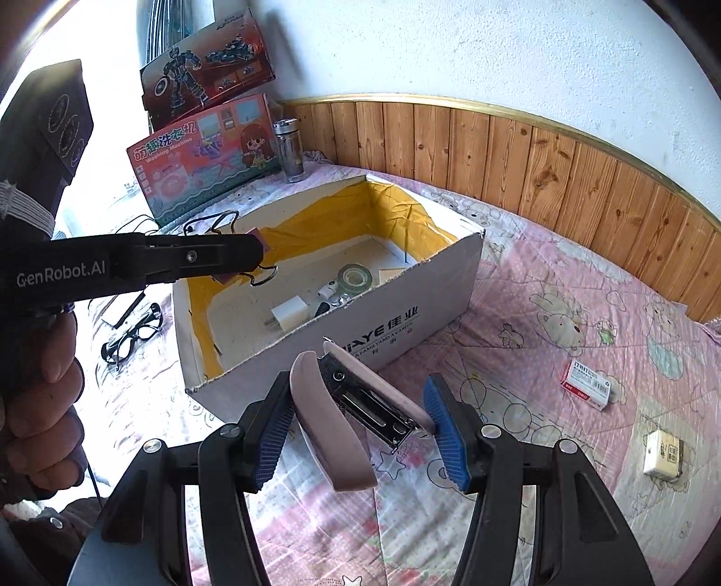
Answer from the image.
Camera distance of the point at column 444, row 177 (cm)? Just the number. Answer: 58.9
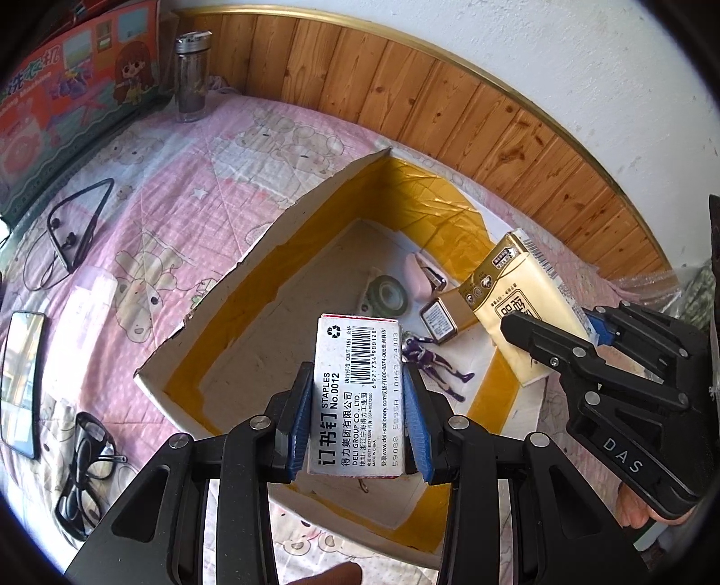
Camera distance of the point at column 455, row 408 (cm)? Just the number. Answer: 27.1
